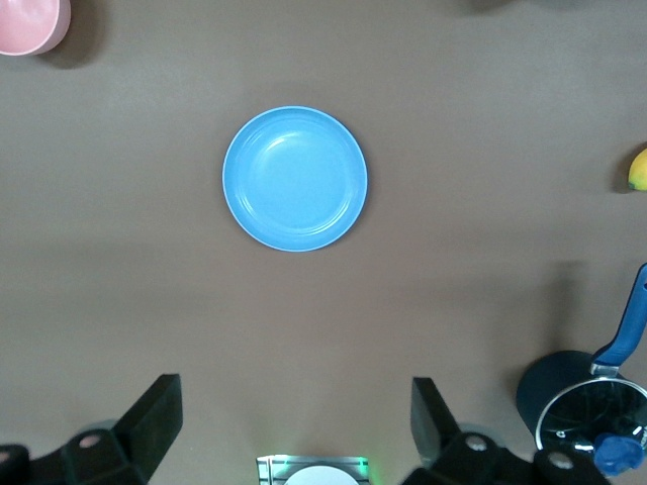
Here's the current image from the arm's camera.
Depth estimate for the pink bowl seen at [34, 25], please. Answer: 515 mm
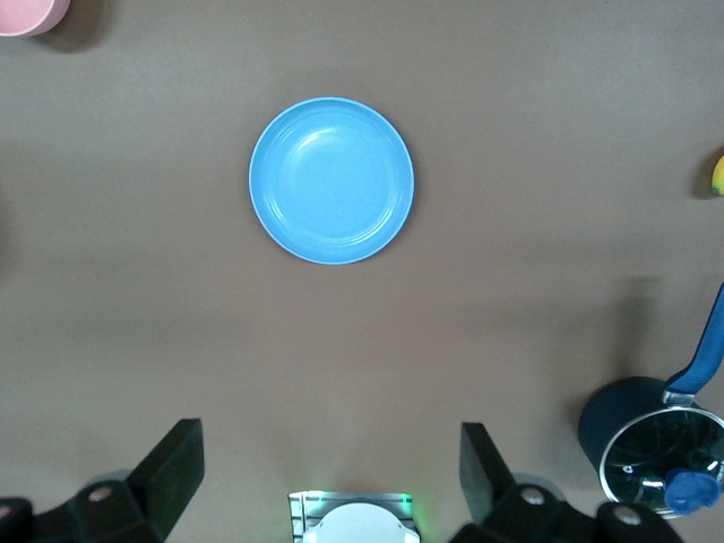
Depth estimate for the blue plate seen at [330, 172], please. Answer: 538 mm
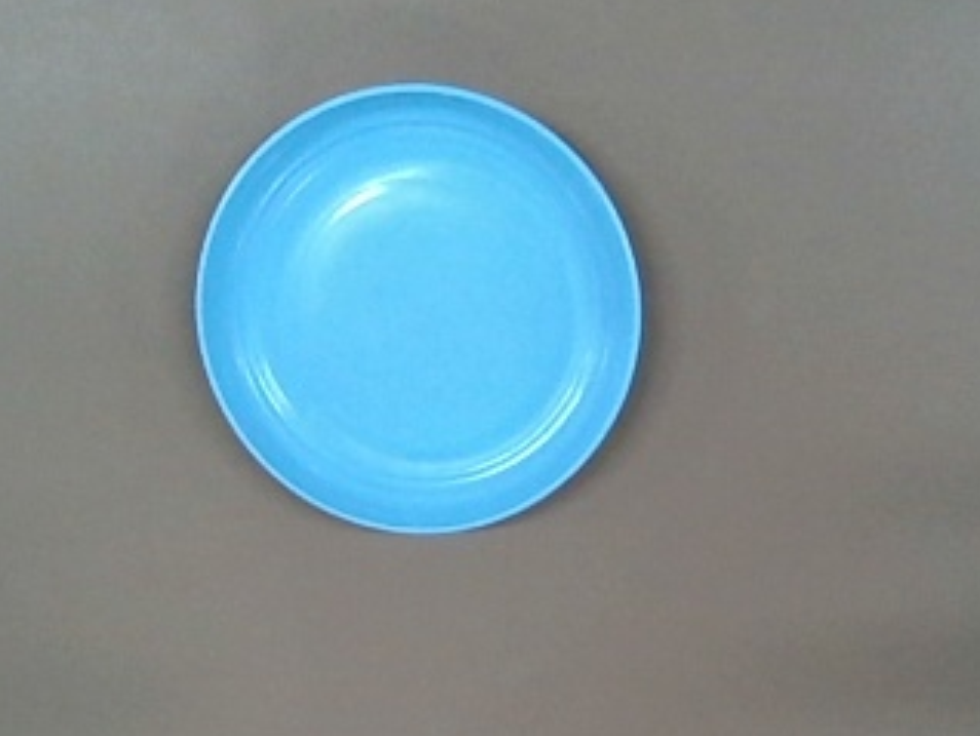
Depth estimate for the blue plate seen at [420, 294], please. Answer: 544 mm
